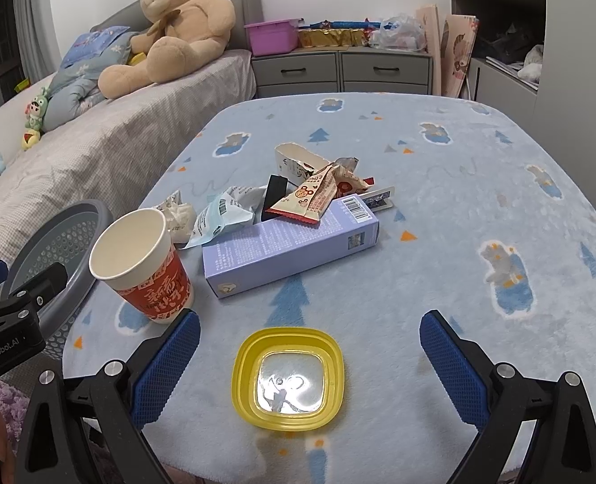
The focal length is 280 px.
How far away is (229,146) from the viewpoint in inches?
16.96

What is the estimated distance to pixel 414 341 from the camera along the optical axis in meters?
0.177

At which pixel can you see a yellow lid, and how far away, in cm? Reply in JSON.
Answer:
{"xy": [288, 378], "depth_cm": 17.2}

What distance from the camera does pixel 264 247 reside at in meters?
0.218

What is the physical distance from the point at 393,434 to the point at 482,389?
0.359 feet

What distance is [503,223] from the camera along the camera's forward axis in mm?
239

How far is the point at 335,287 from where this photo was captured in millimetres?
221

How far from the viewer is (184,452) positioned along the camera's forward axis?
0.137 meters

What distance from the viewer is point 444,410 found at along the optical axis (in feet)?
0.451

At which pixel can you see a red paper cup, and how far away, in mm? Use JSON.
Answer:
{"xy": [141, 262], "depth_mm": 158}

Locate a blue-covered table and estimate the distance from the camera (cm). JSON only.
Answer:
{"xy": [467, 213], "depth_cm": 25.7}

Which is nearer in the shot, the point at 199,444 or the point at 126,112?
the point at 199,444

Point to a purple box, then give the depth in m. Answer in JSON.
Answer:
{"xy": [288, 249], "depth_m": 0.214}

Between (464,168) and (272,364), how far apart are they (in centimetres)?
33.7

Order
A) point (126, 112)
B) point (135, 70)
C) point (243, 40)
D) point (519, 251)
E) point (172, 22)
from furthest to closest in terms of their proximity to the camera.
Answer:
point (243, 40)
point (172, 22)
point (135, 70)
point (126, 112)
point (519, 251)

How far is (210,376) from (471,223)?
28.2 centimetres

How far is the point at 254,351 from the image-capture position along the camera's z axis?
0.591 ft

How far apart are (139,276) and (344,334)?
150 mm

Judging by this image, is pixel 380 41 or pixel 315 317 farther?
pixel 380 41

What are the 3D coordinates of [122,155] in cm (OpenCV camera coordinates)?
(-45.8, -22.0, 58.2)

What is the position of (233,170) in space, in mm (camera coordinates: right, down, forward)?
(-92, -101, 372)
